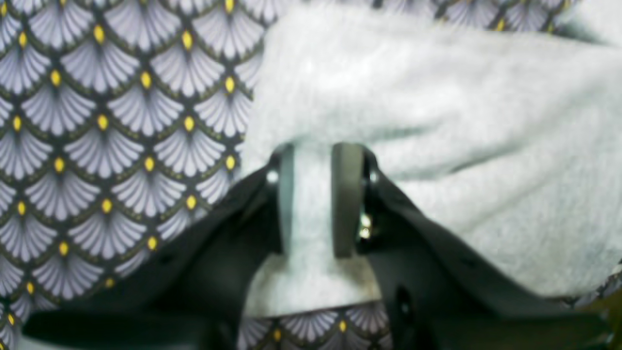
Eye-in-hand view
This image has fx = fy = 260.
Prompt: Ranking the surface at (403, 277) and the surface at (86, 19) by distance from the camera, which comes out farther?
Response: the surface at (86, 19)

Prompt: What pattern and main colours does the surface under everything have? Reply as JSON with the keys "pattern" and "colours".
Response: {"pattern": "repeating fan or scallop shapes", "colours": ["black", "white", "yellow"]}

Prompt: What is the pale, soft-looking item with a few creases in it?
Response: It is a piece of light grey or whitish cloth.

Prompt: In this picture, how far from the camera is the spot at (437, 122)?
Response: ~12 centimeters

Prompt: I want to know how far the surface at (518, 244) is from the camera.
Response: ~14 centimeters

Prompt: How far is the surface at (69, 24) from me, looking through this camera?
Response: ~12 centimeters

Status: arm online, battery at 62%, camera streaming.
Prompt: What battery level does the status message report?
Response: 62%

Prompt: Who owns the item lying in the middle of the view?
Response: The photo can't show that.

